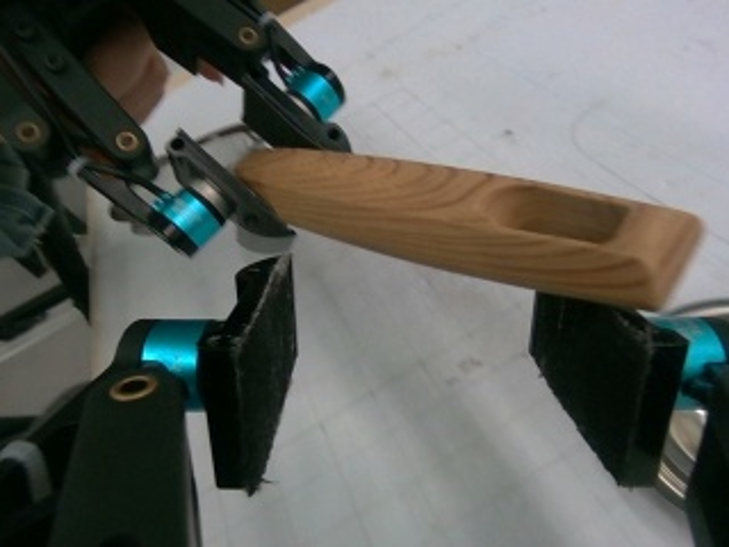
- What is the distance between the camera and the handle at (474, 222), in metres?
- Approximately 0.090 metres
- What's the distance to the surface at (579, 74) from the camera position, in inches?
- Approximately 11.5 inches
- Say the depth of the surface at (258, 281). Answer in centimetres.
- Approximately 9.1 centimetres
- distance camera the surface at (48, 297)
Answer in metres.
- Approximately 1.413 metres
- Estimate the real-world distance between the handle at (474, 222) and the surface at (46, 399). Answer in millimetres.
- Approximately 1395 millimetres
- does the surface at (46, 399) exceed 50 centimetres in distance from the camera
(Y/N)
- Y
